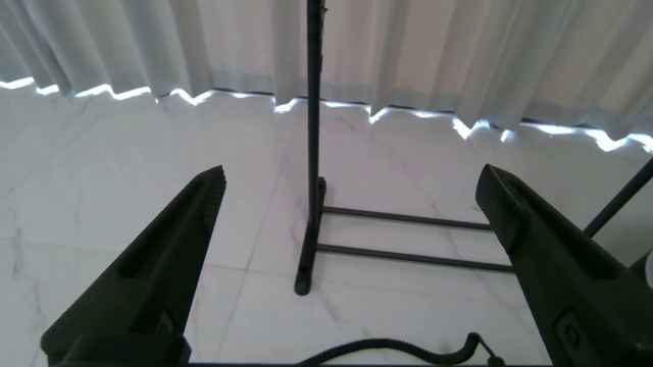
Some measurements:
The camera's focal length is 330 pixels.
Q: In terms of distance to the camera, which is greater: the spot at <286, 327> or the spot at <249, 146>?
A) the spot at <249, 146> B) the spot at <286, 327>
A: A
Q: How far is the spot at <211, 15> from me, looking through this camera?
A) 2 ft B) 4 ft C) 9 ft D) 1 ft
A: B
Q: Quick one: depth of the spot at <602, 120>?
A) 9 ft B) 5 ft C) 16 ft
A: B
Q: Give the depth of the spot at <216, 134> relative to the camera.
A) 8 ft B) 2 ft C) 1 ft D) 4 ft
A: D
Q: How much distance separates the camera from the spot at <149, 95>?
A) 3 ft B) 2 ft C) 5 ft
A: C
